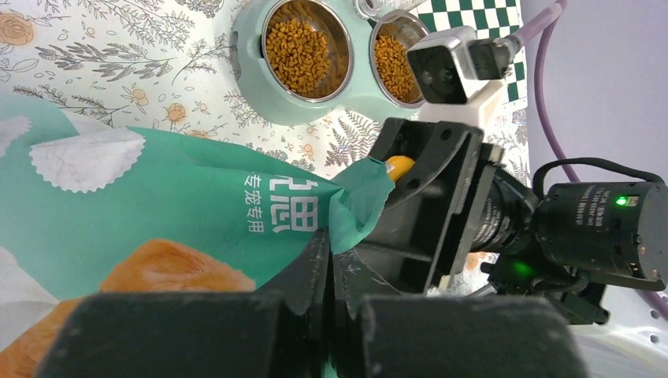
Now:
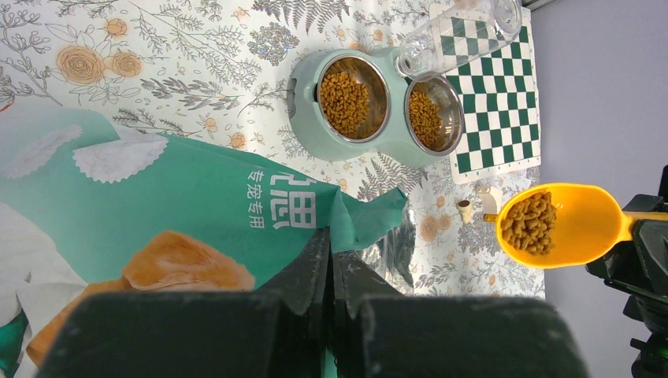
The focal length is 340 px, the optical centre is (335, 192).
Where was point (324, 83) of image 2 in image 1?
[273, 35]
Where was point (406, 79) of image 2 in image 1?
[370, 21]
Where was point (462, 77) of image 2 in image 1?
[436, 14]
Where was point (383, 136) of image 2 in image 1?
[348, 91]
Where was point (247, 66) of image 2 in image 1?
[176, 21]
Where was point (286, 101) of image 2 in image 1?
[230, 60]
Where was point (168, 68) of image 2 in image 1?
[72, 31]
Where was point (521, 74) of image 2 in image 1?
[503, 6]
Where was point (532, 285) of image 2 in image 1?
hidden
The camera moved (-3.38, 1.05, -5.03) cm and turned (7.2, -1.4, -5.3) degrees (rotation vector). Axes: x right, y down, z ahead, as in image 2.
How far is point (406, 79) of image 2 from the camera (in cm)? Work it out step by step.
Match in image 1: (370, 21)
Lens distortion: small
Without the rotation = (370, 21) rotated by (-7.2, 1.4, 5.3) degrees = (389, 75)
Disparity in x = 389 - 406 = -17 px
Pixels from centre = 389 - 335 = 54 px
Depth = (focal length · move right - pixels from centre · move ahead) / disparity = (340 · (-3.38) - 54 · (-5.03)) / (-17) = (-1149.2 - (-271.62)) / (-17) = -877.58 / (-17) = 51.6 cm
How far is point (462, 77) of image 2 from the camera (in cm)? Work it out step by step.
Match in image 1: (436, 14)
Lens distortion: small
Without the rotation = (436, 14) rotated by (-7.2, 1.4, 5.3) degrees = (453, 74)
Disparity in x = 453 - 462 = -9 px, too small to triangulate
Estimated depth ≈ 65.1 cm
